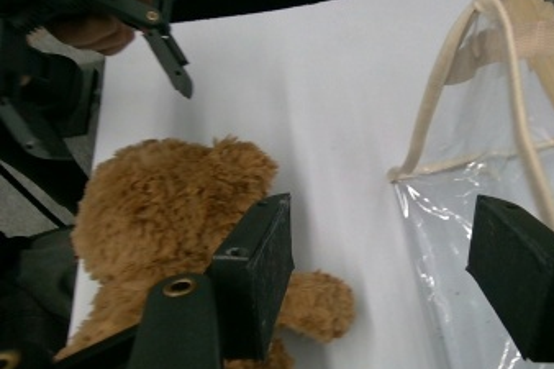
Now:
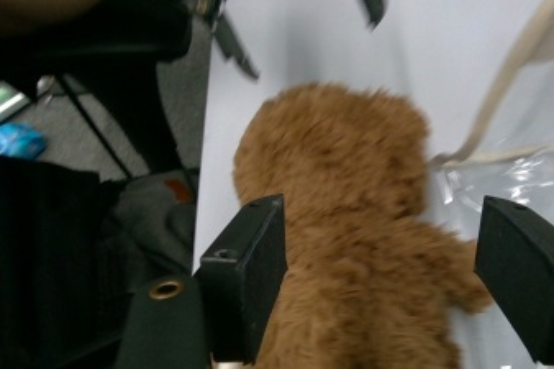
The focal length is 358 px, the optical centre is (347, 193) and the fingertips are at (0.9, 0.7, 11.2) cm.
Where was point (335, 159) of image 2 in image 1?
[149, 216]
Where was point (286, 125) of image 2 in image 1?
[107, 186]
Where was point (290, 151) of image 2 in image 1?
[109, 211]
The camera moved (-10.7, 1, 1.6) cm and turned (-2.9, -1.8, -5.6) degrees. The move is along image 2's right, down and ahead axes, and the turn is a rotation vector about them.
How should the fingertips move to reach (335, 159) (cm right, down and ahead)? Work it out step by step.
Same point in image 1: (149, 216)
Lens distortion: small
With the camera's turn undone = (149, 216) rotated by (2.9, 1.8, 5.6) degrees = (163, 179)
Disparity in x = 163 - 335 = -172 px
Pixels from centre = 163 - 347 = -184 px
Depth = (focal length · move right - pixels from centre · move ahead) / disparity = (358 · (-10.7) - (-184) · 1.6) / (-172) = (-3830.6 - (-294.4)) / (-172) = -3536.2 / (-172) = 20.6 cm
Right of the camera = (x - centre x) · depth / focal length = (335 - 347) · 20.6 / 358 = -0.7 cm
Down from the camera = (y - centre y) · depth / focal length = (159 - 193) · 20.6 / 358 = -2.0 cm
From the fingertips = (right, down, depth) - fingertips = (-0.7, -2.0, 20.6) - (0.9, 0.7, 11.2) = (-1.6, -2.7, 9.4) cm
Between the fingers? no
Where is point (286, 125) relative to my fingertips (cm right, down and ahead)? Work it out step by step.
Same point in image 1: (107, 186)
Lens distortion: small
With the camera's turn undone = (107, 186) rotated by (2.9, 1.8, 5.6) degrees = (125, 146)
Disparity in x = 125 - 286 = -161 px
Pixels from centre = 125 - 347 = -222 px
Depth = (focal length · move right - pixels from centre · move ahead) / disparity = (358 · (-10.7) - (-222) · 1.6) / (-161) = (-3830.6 - (-355.2)) / (-161) = -3475.4 / (-161) = 21.6 cm
Right of the camera = (x - centre x) · depth / focal length = (286 - 347) · 21.6 / 358 = -3.7 cm
Down from the camera = (y - centre y) · depth / focal length = (125 - 193) · 21.6 / 358 = -4.1 cm
From the fingertips = (right, down, depth) - fingertips = (-3.7, -4.1, 21.6) - (0.9, 0.7, 11.2) = (-4.6, -4.8, 10.4) cm
Between the fingers? no
